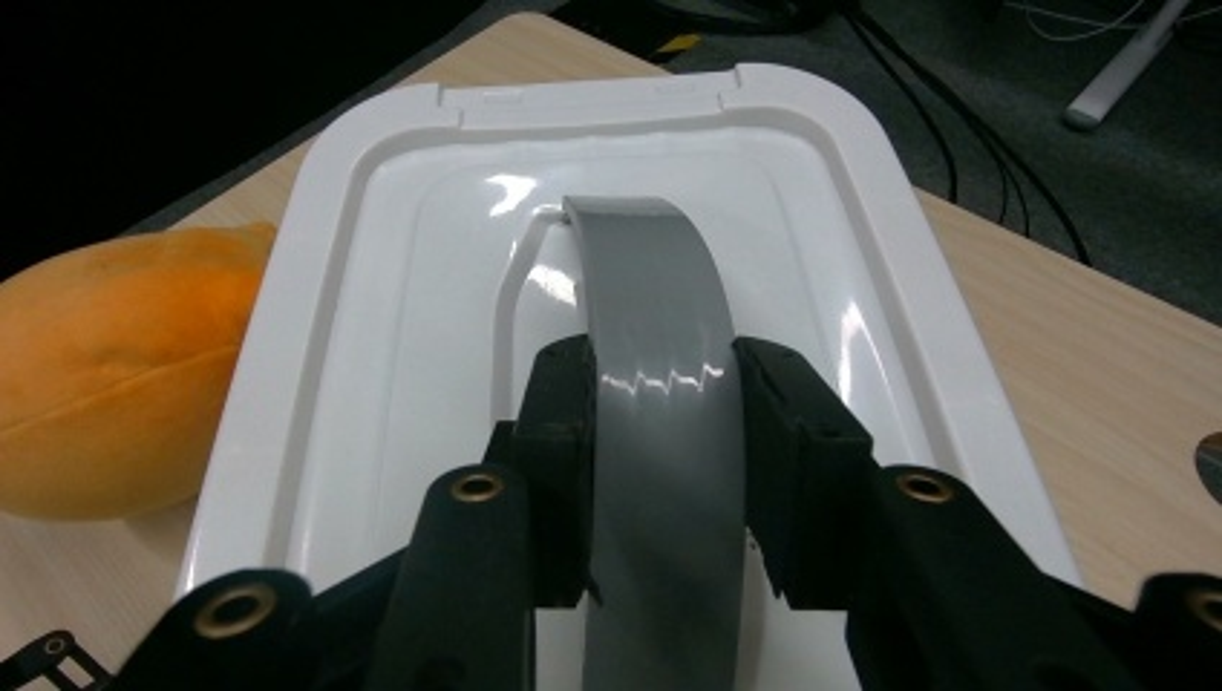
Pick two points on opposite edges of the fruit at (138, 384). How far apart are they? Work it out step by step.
Actual span ≈ 10.7 cm
Edge pixels: (138, 237), (138, 513)
Span in the image = 513 − 237 = 276 px
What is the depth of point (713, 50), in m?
1.544
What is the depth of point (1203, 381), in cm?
31.6
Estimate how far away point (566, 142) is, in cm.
22.9
